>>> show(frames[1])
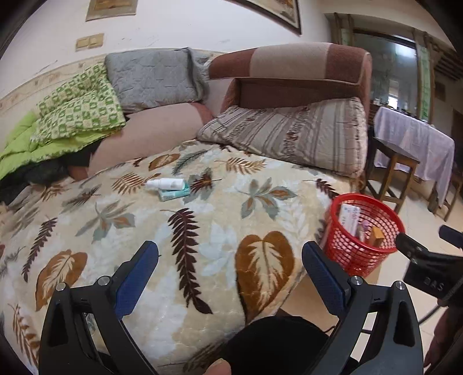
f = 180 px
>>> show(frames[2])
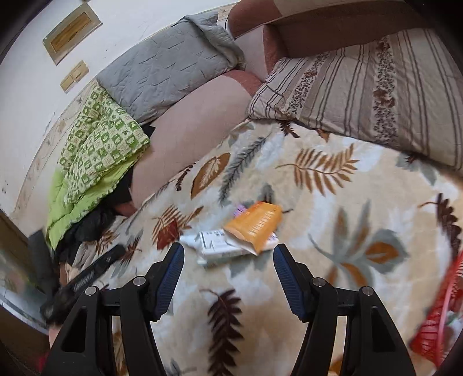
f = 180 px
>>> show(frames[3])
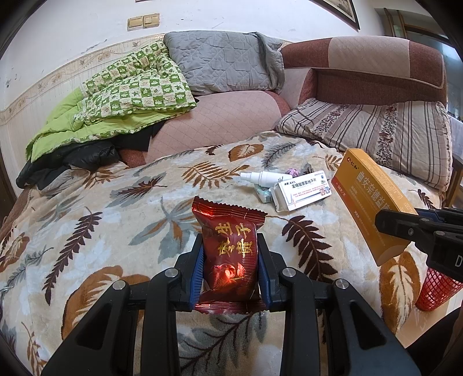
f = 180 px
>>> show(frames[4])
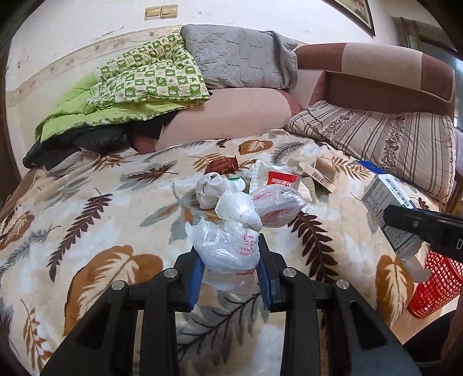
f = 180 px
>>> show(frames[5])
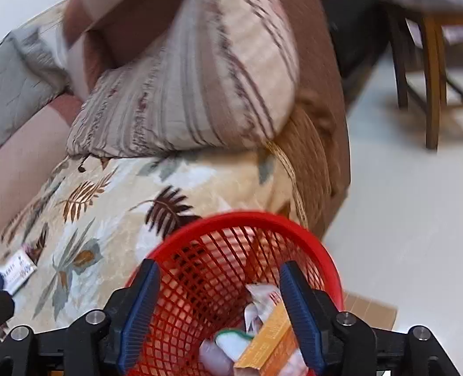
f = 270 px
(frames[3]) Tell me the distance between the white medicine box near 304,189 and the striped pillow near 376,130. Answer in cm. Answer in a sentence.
From the white medicine box near 304,189 to the striped pillow near 376,130 it is 46.5 cm.

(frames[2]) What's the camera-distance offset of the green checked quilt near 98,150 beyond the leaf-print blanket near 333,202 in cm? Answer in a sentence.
Along the optical axis, the green checked quilt near 98,150 is offset behind the leaf-print blanket near 333,202 by 25.9 cm.

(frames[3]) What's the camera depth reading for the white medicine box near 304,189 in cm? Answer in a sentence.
The camera sees the white medicine box near 304,189 at a depth of 29.0 cm.

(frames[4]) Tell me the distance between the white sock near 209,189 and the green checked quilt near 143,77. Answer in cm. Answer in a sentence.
The straight-line distance between the white sock near 209,189 and the green checked quilt near 143,77 is 55.1 cm.

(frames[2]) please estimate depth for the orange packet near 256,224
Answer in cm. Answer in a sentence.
The orange packet near 256,224 lies at roughly 24.2 cm from the camera.

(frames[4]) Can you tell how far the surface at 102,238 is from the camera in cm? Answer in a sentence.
The camera is separated from the surface at 102,238 by 21.6 cm.

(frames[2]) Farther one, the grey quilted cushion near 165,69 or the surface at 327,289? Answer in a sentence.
Between the grey quilted cushion near 165,69 and the surface at 327,289, the object deeper in the scene is the grey quilted cushion near 165,69.

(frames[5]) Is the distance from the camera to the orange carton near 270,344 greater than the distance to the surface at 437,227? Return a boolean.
false

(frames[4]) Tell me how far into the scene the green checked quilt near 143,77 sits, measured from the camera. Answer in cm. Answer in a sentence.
The green checked quilt near 143,77 appears at a camera distance of 50.6 cm.

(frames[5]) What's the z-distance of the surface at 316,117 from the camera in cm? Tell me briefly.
The surface at 316,117 is at a depth of 41.2 cm.

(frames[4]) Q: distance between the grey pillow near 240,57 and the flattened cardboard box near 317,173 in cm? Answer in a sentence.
The Euclidean distance from the grey pillow near 240,57 to the flattened cardboard box near 317,173 measures 72.4 cm.

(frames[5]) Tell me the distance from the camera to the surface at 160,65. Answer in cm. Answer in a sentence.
Relative to the camera, the surface at 160,65 sits at a depth of 46.6 cm.

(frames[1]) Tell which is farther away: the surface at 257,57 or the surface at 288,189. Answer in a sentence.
Checking the surface at 257,57 against the surface at 288,189, the farther from the camera turns out to be the surface at 257,57.

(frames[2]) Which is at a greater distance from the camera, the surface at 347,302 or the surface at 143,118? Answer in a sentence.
Between the surface at 347,302 and the surface at 143,118, the object deeper in the scene is the surface at 143,118.

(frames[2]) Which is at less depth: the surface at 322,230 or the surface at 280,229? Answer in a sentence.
Of the surface at 322,230 and the surface at 280,229, the camera is closer to the surface at 322,230.

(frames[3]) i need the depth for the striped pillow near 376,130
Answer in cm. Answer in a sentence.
Seen from the camera, the striped pillow near 376,130 lies at a depth of 43.9 cm.

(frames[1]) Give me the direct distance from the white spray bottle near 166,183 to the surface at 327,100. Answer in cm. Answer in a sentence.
The distance separating the white spray bottle near 166,183 and the surface at 327,100 is roughly 69.7 cm.

